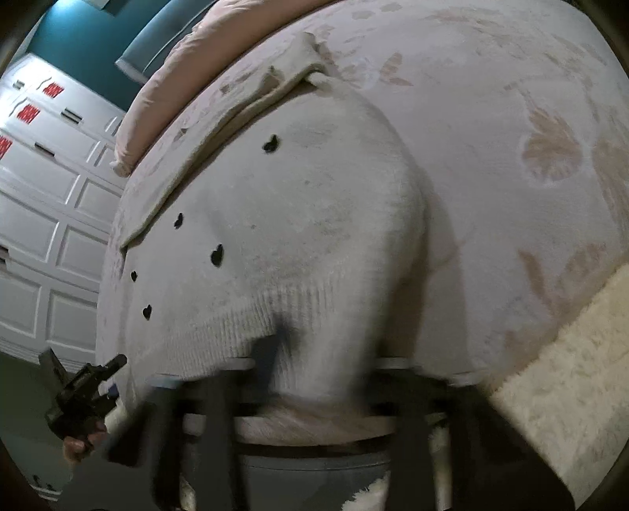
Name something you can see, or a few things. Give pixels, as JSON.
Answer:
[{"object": "fluffy cream rug", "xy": [550, 385]}]

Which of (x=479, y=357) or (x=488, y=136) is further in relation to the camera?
(x=488, y=136)

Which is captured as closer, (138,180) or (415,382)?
(415,382)

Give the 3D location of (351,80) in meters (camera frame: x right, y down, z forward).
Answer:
(0.039, -0.189, 0.205)

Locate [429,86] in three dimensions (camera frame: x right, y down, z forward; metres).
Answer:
(0.099, -0.148, 0.152)

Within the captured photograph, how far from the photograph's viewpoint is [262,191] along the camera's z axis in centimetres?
19.3

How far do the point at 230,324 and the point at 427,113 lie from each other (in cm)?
21.4

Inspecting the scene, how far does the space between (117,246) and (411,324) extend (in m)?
0.727

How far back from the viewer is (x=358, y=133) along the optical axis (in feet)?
0.515

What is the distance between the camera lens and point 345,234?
0.427ft

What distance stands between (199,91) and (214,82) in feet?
0.357

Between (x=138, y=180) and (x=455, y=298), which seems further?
(x=138, y=180)

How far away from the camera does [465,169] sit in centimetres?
12.0

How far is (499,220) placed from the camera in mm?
102

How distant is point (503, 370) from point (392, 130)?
0.171 metres

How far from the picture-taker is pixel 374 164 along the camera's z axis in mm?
138

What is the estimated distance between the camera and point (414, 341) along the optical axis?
0.109m

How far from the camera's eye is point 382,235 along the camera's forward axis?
0.111 metres
